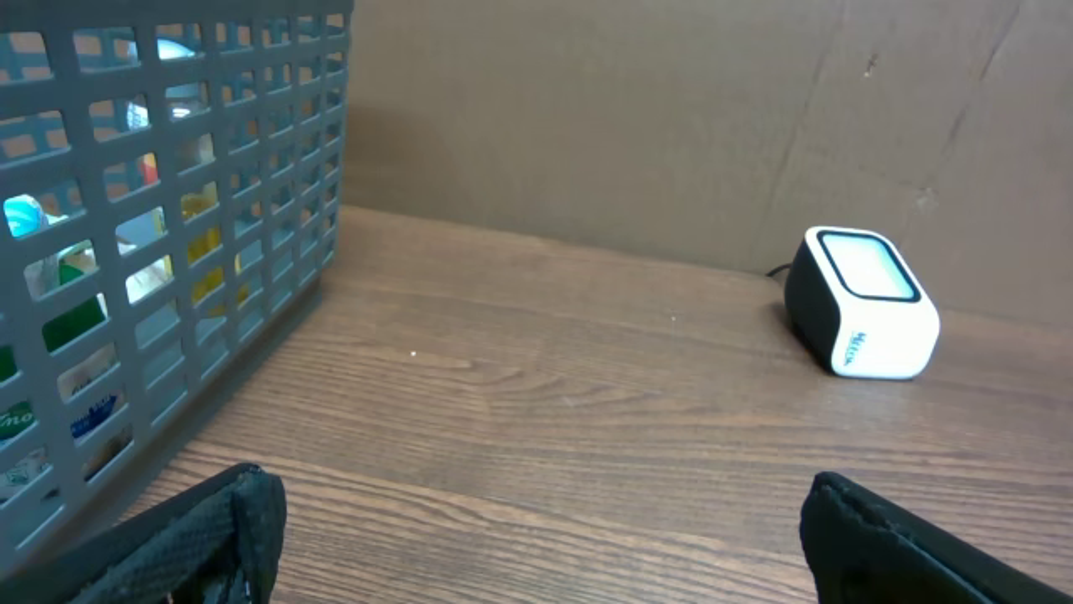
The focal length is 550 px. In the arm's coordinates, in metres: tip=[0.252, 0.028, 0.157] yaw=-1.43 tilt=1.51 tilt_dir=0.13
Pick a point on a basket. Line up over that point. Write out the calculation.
Basket: pixel (252, 200)
Spot straight below the gripper: below the picture
Gap right in the picture ≈ -0.157 m
Gap up in the picture ≈ 0.231 m
Picture right, in the arm's axes = (cos(yaw), sin(yaw)) = (cos(-1.43), sin(-1.43)) = (0.140, -0.990)
Picture up, in the arm's axes = (-sin(yaw), cos(yaw)) = (0.990, 0.140)
Move = gap right · picture right + gap up · picture up = -0.157 · (0.140, -0.990) + 0.231 · (0.990, 0.140) = (0.207, 0.188) m
Target = tip + move = (0.252, 0.028) + (0.207, 0.188) = (0.459, 0.216) m
Length of the move = √(0.207² + 0.188²) = 0.280 m
Lined up before moving (within 0.02 m)? 0.280 ≥ 0.02, so no
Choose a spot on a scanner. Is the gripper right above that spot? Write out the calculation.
Scanner: pixel (860, 302)
Spot straight below the gripper: below the picture
Gap right in the picture ≈ 0.279 m
Gap up in the picture ≈ 0.314 m
Picture right, in the arm's axes = (cos(yaw), sin(yaw)) = (cos(-1.43), sin(-1.43)) = (0.140, -0.990)
Picture up, in the arm's axes = (-sin(yaw), cos(yaw)) = (0.990, 0.140)
Move = gap right · picture right + gap up · picture up = 0.279 · (0.140, -0.990) + 0.314 · (0.990, 0.140) = (0.350, -0.232) m
Target = tip + move = (0.252, 0.028) + (0.350, -0.232) = (0.602, -0.204) m
Length of the move = √(0.350² + (-0.232)²) = 0.420 m
Lined up (within 0.02 m)? 0.420 ≥ 0.02, so no
